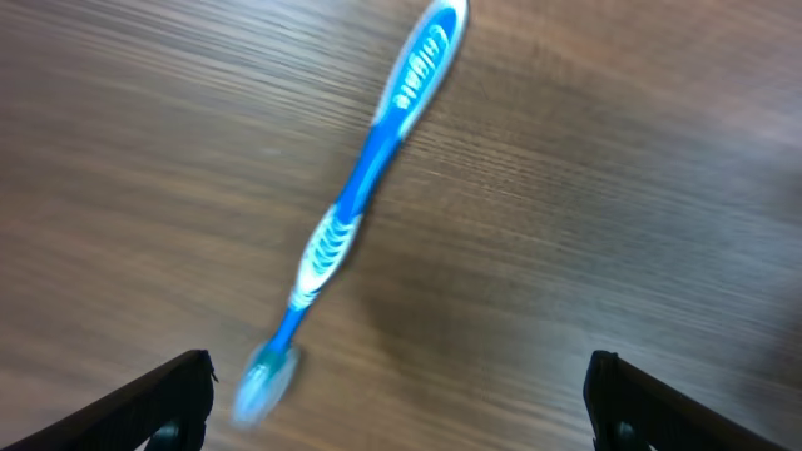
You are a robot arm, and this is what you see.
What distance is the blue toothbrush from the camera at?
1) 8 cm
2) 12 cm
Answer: 2
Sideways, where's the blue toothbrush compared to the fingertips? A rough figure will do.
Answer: 1 cm right.
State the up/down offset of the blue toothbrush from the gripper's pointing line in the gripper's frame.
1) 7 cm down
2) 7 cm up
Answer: 2
